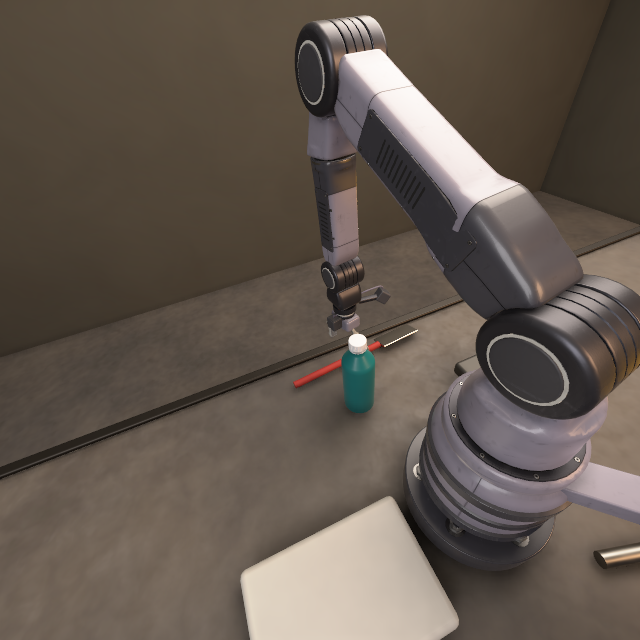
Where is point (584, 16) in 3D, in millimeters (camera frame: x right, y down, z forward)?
(1768, -2029, 2061)

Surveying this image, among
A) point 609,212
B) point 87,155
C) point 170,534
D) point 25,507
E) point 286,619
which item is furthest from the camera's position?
point 609,212

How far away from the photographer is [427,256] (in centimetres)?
228.6

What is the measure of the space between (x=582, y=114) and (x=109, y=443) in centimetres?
357.3

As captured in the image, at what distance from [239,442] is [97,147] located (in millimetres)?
1709

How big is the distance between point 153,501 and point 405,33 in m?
2.38

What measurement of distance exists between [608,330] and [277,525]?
492 mm

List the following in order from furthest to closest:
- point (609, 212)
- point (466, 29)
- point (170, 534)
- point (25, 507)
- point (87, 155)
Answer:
point (609, 212) > point (466, 29) > point (87, 155) > point (25, 507) > point (170, 534)

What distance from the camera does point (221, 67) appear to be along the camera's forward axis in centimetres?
151.6

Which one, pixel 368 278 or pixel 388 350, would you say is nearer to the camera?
pixel 388 350

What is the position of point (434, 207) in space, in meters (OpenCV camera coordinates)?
(0.101, -0.099, 0.271)

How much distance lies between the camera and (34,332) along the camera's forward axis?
193.0 centimetres

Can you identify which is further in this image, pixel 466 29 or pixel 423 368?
pixel 466 29

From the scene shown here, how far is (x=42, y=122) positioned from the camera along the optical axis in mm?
1395

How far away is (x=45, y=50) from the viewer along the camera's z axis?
127.5 cm

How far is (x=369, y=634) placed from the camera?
359mm

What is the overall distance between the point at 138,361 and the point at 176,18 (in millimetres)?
1683

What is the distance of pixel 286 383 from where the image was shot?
68.2cm

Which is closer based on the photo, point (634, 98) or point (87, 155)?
point (87, 155)

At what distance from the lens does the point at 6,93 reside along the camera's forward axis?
4.278 ft

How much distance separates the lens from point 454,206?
0.26m

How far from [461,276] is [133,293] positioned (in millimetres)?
2210

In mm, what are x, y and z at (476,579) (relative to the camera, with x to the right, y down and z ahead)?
(210, 348, 413)
